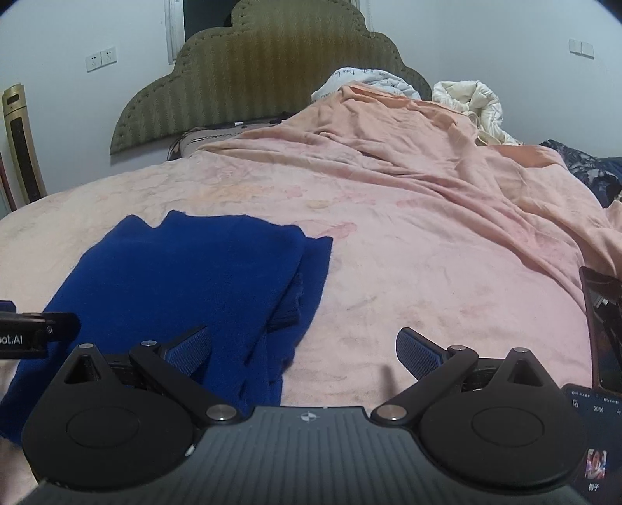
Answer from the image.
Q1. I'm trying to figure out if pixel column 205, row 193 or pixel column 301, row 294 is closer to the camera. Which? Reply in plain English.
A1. Looking at pixel column 205, row 193 and pixel column 301, row 294, the camera sits closer to pixel column 301, row 294.

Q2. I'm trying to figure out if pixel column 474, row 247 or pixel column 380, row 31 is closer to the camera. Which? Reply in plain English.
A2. Looking at pixel column 474, row 247 and pixel column 380, row 31, the camera sits closer to pixel column 474, row 247.

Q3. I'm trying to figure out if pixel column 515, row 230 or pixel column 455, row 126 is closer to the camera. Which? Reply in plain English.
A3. Looking at pixel column 515, row 230 and pixel column 455, row 126, the camera sits closer to pixel column 515, row 230.

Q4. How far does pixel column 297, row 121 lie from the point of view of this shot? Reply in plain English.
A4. The picture puts pixel column 297, row 121 at a depth of 709 mm.

